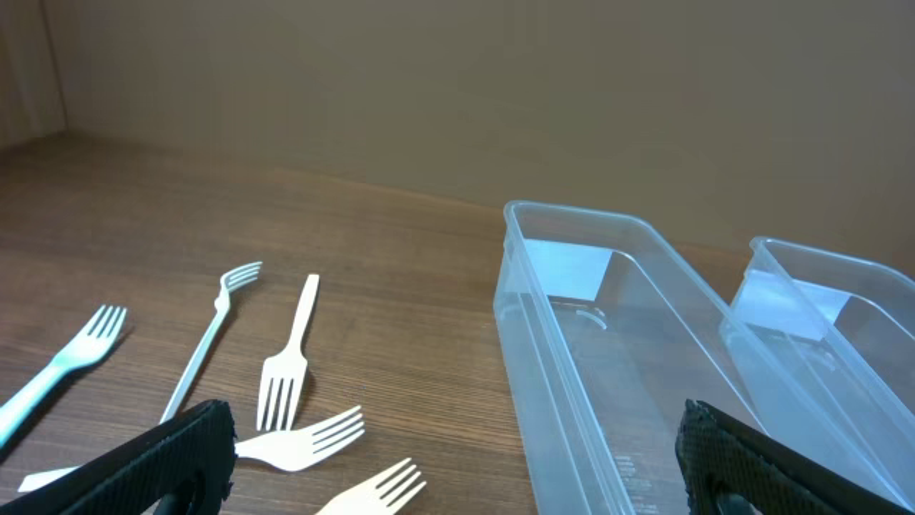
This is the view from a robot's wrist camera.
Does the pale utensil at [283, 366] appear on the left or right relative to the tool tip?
Left.
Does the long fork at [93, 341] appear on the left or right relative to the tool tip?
Left.
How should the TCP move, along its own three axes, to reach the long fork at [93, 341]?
Left by 246 millimeters; down by 114 millimeters; forward by 182 millimeters.
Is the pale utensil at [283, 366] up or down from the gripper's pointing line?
Down.
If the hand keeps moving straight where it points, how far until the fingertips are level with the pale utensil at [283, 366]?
180 millimeters.
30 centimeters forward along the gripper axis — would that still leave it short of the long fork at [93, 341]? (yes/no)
No.
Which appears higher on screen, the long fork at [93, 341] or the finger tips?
The long fork at [93, 341].
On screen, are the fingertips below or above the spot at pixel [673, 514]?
Above.
